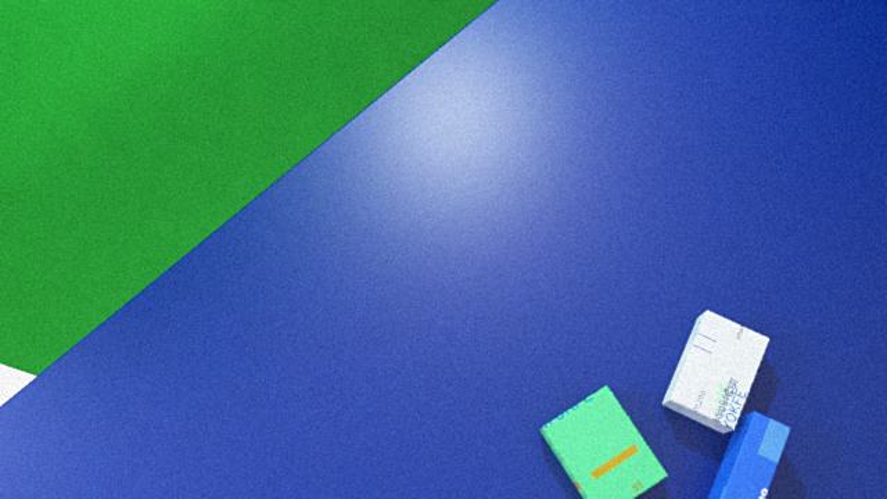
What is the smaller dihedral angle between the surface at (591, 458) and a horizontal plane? Approximately 0 degrees
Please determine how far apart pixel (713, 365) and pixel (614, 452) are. Approximately 9.0 cm
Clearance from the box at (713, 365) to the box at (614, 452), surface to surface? Approximately 2.9 cm
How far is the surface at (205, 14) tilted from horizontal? Approximately 90 degrees
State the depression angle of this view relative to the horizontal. Approximately 73 degrees
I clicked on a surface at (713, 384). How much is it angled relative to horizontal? Approximately 0 degrees
